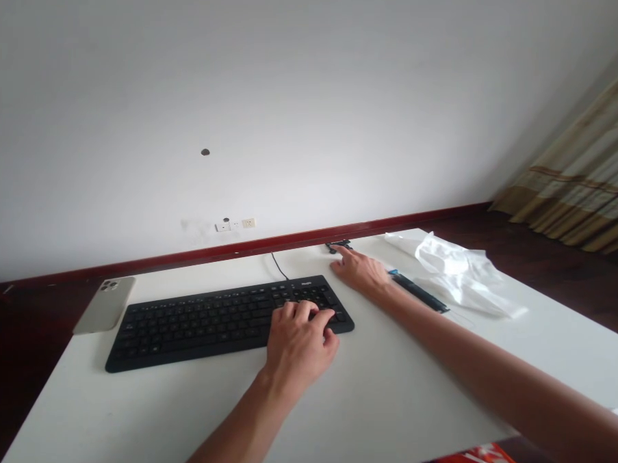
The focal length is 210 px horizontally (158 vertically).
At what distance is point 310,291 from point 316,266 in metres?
0.094

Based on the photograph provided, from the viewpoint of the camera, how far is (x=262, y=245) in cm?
166.4

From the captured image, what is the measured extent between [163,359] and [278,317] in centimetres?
21.1

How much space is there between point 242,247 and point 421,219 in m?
1.529

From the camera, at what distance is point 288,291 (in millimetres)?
451

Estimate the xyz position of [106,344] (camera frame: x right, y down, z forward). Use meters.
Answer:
(-0.372, 0.281, 0.317)

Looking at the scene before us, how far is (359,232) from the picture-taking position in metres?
2.016

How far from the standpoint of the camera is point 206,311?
0.385 metres

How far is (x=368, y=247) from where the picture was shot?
632 mm

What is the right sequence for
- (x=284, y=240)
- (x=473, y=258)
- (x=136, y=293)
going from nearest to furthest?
(x=136, y=293) → (x=473, y=258) → (x=284, y=240)

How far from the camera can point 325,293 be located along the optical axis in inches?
18.16

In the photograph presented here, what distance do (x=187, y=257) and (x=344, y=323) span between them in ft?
4.616

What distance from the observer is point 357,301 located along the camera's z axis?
0.454m

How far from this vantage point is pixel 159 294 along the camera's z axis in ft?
1.345

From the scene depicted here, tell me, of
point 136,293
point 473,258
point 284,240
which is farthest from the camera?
point 284,240

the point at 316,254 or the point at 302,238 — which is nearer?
the point at 316,254

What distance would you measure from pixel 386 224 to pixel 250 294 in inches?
72.89

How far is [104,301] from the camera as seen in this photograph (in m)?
0.384

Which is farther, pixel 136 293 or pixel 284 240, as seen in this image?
pixel 284 240

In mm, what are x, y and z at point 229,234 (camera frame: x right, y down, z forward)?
(-565, 27, 1423)

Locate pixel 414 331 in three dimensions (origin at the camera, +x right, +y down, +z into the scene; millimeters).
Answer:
(159, 211, 398)

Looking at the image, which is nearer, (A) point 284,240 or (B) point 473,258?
(B) point 473,258

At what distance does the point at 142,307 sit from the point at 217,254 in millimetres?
1239
